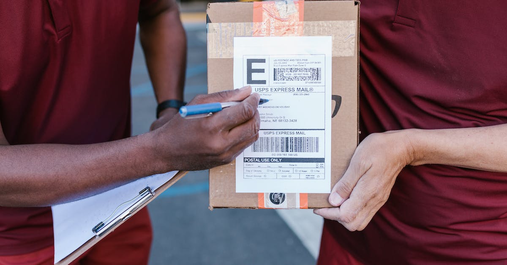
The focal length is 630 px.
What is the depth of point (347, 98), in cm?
87.6
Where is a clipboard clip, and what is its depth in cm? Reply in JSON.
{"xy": [124, 214], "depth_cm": 89.2}
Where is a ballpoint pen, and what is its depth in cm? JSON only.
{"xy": [208, 108], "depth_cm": 80.2}
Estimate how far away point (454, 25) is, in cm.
84.6
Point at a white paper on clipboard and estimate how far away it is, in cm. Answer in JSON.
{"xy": [94, 212], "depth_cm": 93.0}
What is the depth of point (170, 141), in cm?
84.7
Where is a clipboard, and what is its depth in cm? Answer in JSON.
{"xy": [121, 217], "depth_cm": 89.1}
